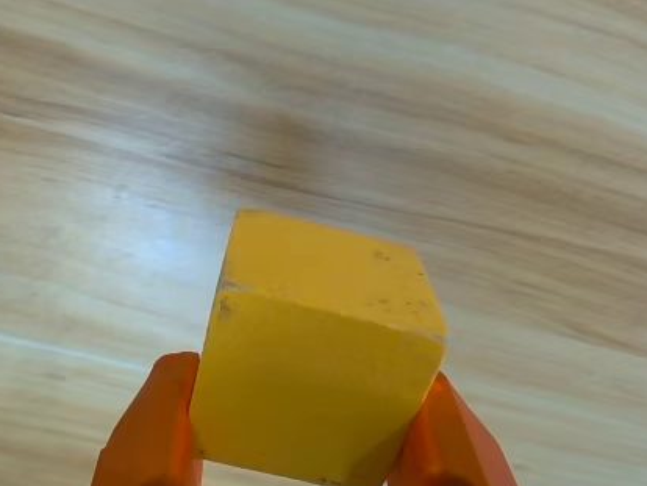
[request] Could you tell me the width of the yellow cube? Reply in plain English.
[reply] 4.2 centimeters, roughly.
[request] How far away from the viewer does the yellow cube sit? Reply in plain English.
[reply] The yellow cube sits about 11.0 centimeters away.
